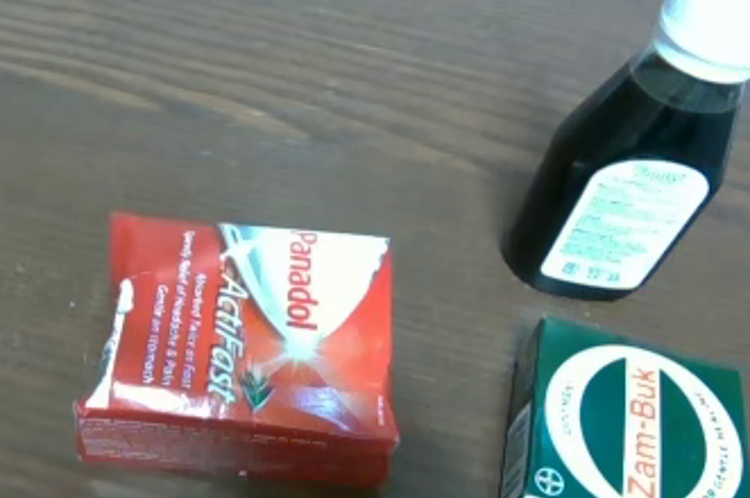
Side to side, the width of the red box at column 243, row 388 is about 7.6 cm.
